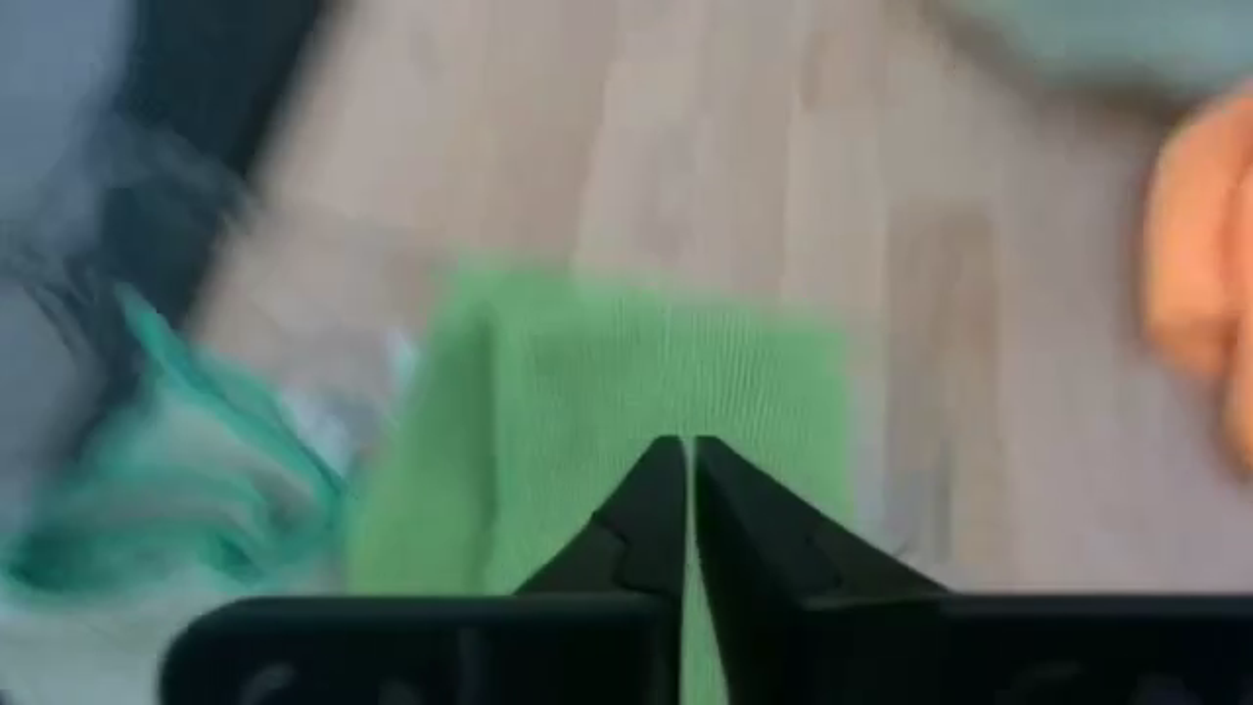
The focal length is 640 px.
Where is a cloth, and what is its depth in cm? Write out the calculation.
Location: (576, 369)
Edges: (396, 429), (844, 429)
Span in pixels = 844 - 396 = 448 px
Physical span ~ 18.0 cm
Distance from the camera = focal length * physical span / span in pixels = 640 * 18.0 / 448 = 25.7 cm
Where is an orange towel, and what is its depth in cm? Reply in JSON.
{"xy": [1199, 226], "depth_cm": 27.0}
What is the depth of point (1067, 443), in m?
0.248
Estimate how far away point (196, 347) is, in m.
0.270
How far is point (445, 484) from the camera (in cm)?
24.7
